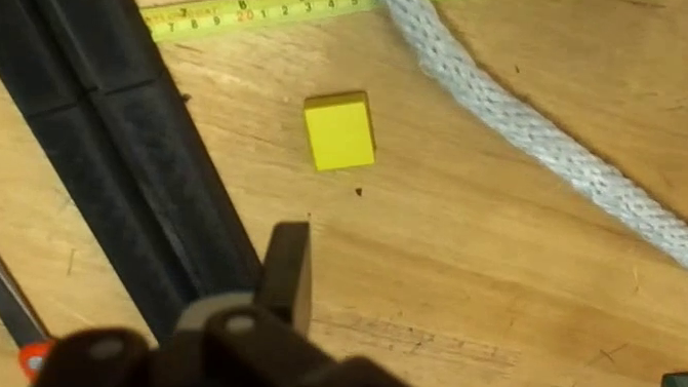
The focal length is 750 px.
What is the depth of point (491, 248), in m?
0.379
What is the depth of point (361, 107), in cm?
32.8
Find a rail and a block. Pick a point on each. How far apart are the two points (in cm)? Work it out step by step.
Rail: pixel (73, 48), depth ≈ 31.5 cm
Block: pixel (339, 132), depth ≈ 33.5 cm
Gap in the image plane ≈ 11.6 cm
Depth gap = 33.5 - 31.5 = 2.0 cm
Distance = sqrt(gap in the image plane^2 + depth gap^2) = sqrt(11.6^2 + 2.0^2) = 11.8 cm
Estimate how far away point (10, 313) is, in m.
0.397
